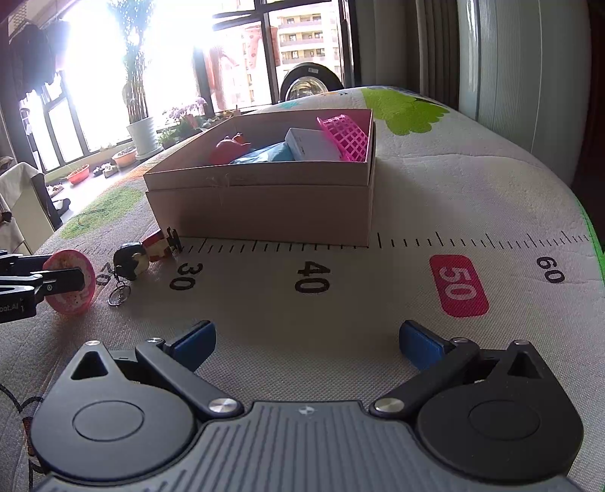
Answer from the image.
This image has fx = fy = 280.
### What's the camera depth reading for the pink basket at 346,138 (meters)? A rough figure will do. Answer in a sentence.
The range from the camera to the pink basket at 346,138 is 0.27 m.

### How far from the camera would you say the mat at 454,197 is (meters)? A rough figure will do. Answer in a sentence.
Relative to the camera, the mat at 454,197 sits at a depth of 0.25 m.

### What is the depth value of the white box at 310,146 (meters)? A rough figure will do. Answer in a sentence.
Seen from the camera, the white box at 310,146 lies at a depth of 0.26 m.

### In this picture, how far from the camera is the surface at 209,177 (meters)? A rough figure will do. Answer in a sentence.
The distance between the lens and the surface at 209,177 is 0.20 m.

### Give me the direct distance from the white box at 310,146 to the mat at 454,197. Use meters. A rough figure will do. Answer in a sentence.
distance from the white box at 310,146 to the mat at 454,197 is roughly 0.15 m

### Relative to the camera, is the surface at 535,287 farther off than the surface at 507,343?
yes

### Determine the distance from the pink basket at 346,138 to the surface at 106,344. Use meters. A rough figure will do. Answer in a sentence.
The distance separating the pink basket at 346,138 and the surface at 106,344 is roughly 0.29 m.

